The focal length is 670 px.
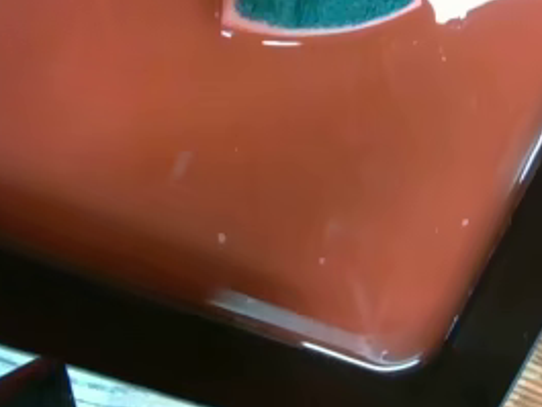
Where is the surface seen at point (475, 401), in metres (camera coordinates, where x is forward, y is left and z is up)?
(0.192, -0.060, -0.059)

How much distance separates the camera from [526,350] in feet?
0.58

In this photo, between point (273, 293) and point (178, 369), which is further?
point (273, 293)

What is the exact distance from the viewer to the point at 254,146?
19.9 cm

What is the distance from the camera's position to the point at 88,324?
19.1 cm

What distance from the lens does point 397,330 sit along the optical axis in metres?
0.22

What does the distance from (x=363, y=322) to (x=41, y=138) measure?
0.359 feet

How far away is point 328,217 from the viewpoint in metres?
0.20

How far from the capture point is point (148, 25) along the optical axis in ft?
0.62

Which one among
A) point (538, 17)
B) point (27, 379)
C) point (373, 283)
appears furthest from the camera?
point (373, 283)

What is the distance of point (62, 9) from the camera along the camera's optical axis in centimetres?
18.6

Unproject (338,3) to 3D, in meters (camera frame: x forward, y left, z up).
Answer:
(0.158, -0.016, 0.048)

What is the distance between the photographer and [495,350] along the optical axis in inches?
7.53

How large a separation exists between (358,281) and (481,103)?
68mm

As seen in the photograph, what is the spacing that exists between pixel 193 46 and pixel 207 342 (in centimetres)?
8.5

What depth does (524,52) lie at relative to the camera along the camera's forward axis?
190mm

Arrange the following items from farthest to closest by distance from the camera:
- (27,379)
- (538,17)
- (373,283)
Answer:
(373,283) → (538,17) → (27,379)

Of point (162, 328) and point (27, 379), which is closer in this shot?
point (27, 379)

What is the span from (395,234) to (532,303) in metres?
0.05

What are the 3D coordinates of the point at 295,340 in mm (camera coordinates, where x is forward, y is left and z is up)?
(217, -9, -44)

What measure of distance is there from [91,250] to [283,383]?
6.8 centimetres

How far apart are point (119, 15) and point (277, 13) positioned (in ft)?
0.16

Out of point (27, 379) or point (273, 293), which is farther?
point (273, 293)
